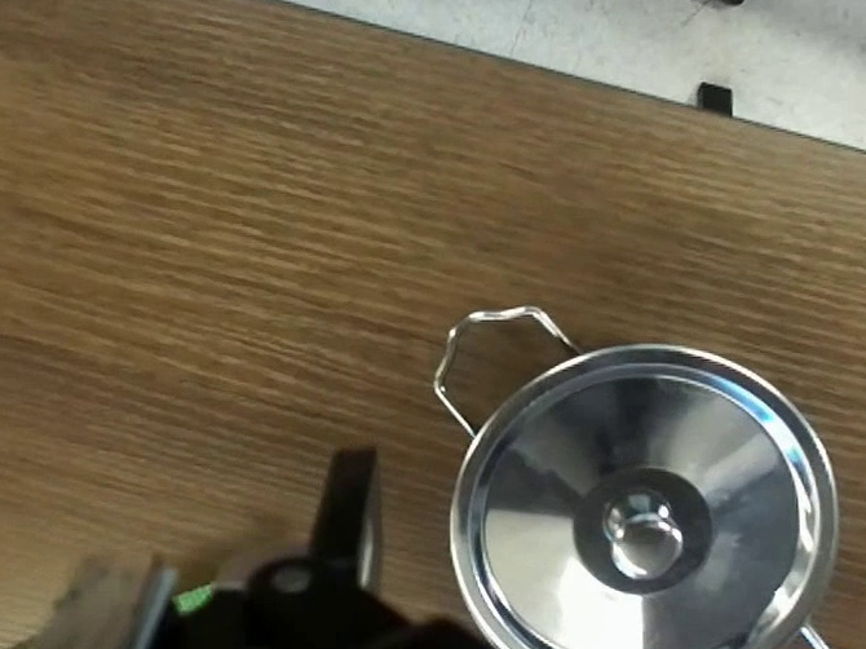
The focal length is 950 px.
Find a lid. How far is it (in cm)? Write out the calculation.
Location: (644, 498)
Endpoints: (452, 536), (835, 497)
Apparent span = sqrt((835 - 452)^2 + (536 - 497)^2) = 385 px
True span ≈ 10.0 cm
Depth = focal length * true span / apparent span = 950 * 10.0 / 385 = 24.7 cm
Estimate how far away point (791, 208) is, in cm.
26.5
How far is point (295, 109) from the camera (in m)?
0.27
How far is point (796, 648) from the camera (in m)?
0.29
